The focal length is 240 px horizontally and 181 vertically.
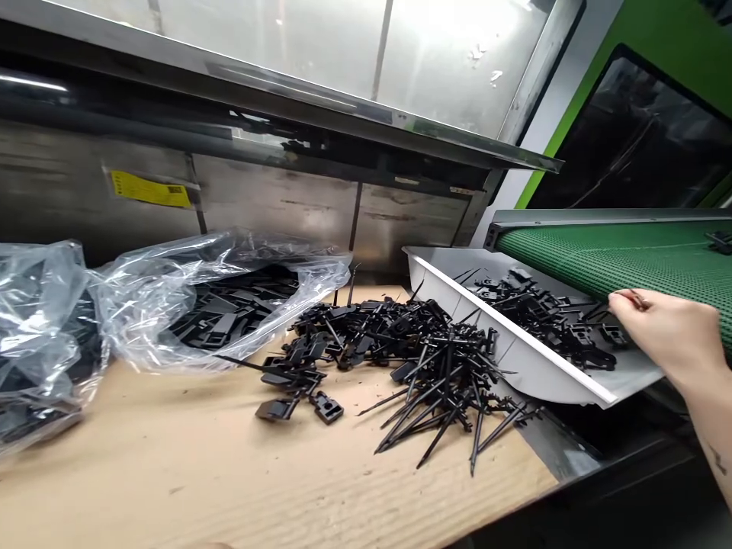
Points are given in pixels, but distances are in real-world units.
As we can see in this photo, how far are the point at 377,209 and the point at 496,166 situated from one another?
11.57 inches

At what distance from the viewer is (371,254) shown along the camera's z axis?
75.3 cm

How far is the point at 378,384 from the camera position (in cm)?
29.7

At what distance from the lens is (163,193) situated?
446 mm

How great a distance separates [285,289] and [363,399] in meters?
0.270

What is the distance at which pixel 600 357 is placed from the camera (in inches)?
12.62

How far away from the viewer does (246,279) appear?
48.0cm

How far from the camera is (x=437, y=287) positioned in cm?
43.8

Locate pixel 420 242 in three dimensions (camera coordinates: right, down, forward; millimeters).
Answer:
(140, -110, 610)

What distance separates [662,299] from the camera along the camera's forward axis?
0.168 meters

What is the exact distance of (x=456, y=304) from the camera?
393 millimetres

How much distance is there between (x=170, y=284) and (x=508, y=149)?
52.2 cm

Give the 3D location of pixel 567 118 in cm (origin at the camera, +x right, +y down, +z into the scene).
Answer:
(49.2, -51.3, 51.0)

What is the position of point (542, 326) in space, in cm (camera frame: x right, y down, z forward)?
(25.5, 10.1, 31.0)

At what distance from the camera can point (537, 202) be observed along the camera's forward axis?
1.862 meters
